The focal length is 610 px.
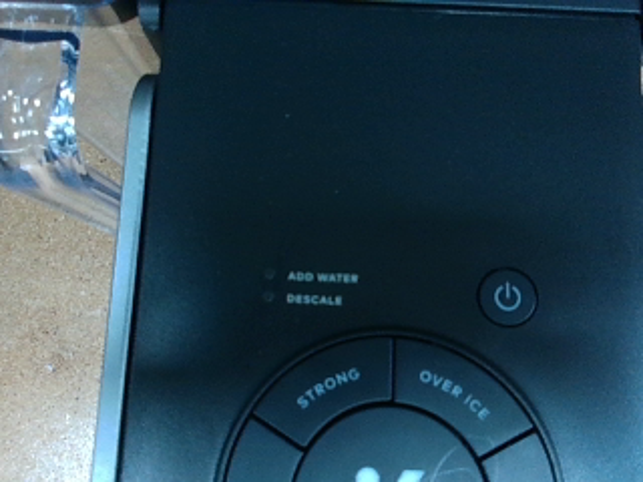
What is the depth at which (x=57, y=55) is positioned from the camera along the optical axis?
17.4cm

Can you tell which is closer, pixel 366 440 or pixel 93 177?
pixel 366 440

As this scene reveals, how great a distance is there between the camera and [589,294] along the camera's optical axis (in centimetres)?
13.0

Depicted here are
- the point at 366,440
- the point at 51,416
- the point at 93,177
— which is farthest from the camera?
the point at 51,416

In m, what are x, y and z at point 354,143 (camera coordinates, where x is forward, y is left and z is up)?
(0.135, -0.005, 0.021)

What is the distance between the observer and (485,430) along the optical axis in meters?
0.124

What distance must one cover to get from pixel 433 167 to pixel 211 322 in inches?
2.28

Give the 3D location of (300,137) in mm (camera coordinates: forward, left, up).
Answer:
(136, 7, 23)

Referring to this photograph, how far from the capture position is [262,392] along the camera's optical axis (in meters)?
0.126

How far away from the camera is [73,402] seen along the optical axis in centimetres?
42.2

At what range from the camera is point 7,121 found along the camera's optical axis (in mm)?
178

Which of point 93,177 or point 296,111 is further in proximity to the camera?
point 93,177

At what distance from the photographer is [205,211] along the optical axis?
0.437 feet

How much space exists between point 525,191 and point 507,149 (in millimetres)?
10

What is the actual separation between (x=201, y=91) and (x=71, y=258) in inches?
13.45

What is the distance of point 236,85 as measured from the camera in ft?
0.452

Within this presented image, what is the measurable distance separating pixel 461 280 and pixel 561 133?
0.040 metres

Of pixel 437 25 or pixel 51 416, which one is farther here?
pixel 51 416

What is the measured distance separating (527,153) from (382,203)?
0.110 ft

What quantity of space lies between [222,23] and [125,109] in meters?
0.077

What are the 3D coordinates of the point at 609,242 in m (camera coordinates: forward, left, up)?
(0.132, -0.059, 0.000)

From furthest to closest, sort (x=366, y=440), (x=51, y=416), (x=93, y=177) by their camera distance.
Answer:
1. (x=51, y=416)
2. (x=93, y=177)
3. (x=366, y=440)

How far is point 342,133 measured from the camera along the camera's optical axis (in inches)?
5.34
